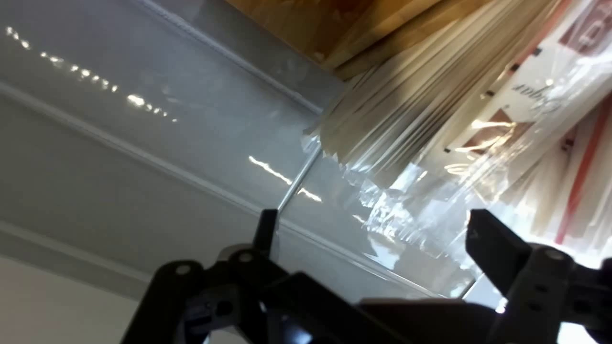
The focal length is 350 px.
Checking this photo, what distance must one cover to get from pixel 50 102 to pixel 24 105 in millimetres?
17

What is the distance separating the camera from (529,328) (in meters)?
0.075

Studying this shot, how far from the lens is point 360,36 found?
211 mm

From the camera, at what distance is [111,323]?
0.294 meters

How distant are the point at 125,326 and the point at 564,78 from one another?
0.349 meters

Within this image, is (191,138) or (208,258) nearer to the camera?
(191,138)

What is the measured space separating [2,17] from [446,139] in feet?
0.964

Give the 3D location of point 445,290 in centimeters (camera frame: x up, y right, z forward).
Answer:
(-13.2, 15.6, 39.8)

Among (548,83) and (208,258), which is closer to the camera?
(548,83)

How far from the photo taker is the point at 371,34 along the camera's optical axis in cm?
20.3

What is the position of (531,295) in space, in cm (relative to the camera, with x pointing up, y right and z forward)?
(-3.0, 5.6, 8.8)

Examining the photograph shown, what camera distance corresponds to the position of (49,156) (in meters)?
0.268

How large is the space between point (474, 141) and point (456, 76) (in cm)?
3.8

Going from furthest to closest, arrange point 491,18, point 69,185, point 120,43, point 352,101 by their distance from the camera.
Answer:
point 69,185 → point 120,43 → point 352,101 → point 491,18

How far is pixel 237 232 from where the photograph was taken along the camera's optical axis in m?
0.320

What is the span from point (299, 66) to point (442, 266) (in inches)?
10.42

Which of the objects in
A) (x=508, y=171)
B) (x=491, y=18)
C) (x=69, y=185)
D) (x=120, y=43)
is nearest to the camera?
(x=491, y=18)

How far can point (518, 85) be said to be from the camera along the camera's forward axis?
158 millimetres

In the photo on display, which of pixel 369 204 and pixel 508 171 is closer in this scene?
pixel 508 171

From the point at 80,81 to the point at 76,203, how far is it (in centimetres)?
9.7

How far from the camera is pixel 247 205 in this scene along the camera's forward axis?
31.3cm

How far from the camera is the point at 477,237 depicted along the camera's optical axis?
5.90 inches

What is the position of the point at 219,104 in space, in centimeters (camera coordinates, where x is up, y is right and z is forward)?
(5.6, -7.0, 27.8)
